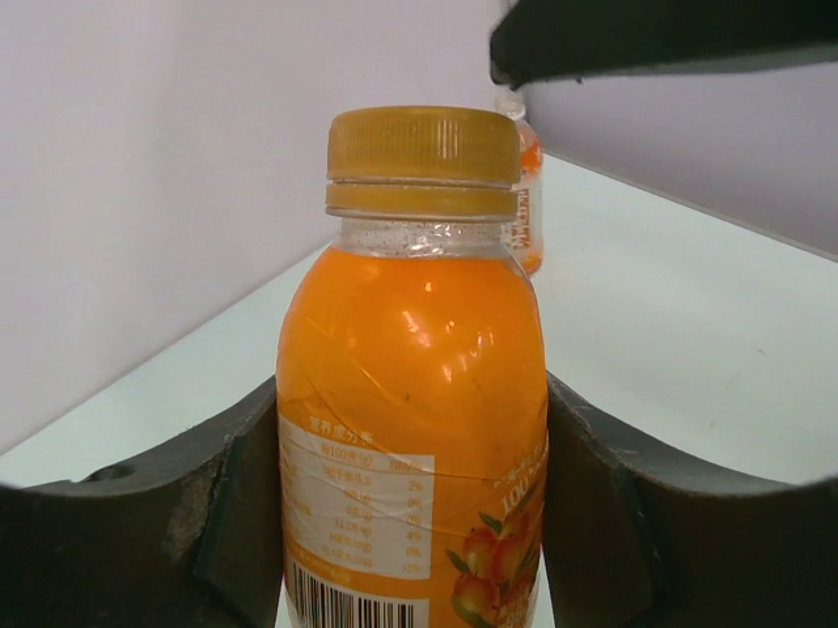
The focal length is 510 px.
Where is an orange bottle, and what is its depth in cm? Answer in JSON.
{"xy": [413, 394], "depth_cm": 9.2}
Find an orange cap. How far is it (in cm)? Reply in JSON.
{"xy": [422, 160], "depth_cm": 9.5}
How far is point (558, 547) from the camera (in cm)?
11.3
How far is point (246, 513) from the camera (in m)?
0.095
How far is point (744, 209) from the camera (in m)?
0.683
